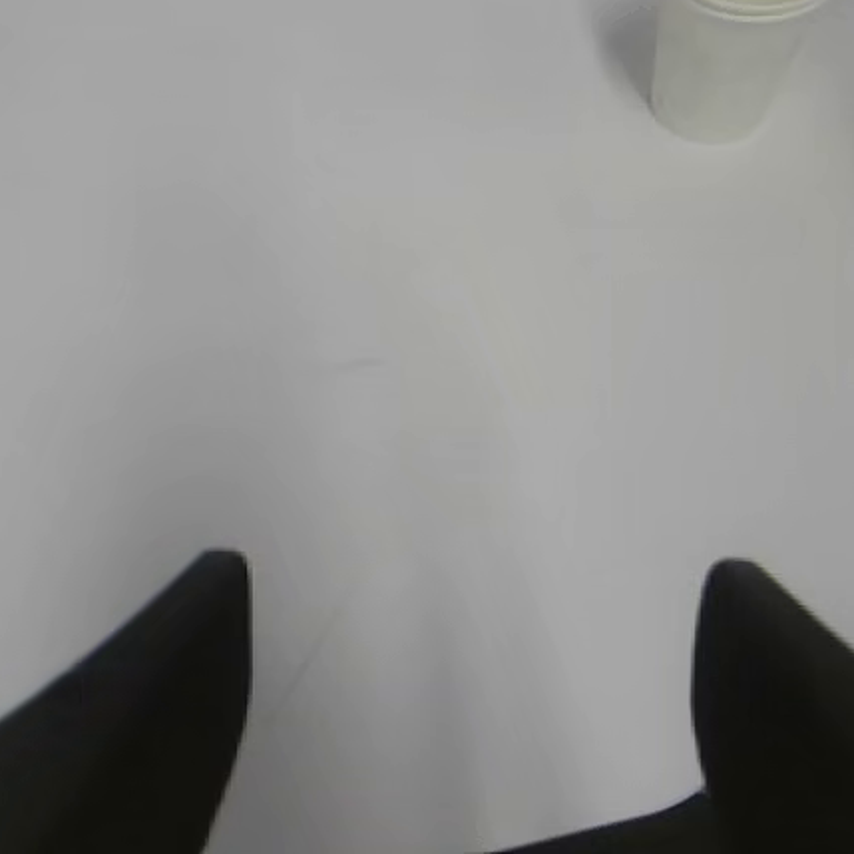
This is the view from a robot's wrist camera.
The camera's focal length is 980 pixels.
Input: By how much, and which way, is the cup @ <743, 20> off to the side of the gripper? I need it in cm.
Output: The left-right offset of the cup @ <743, 20> with respect to the end effector is 10cm to the right.
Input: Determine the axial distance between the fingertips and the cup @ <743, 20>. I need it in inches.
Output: The axial distance from the jaws to the cup @ <743, 20> is 11in.
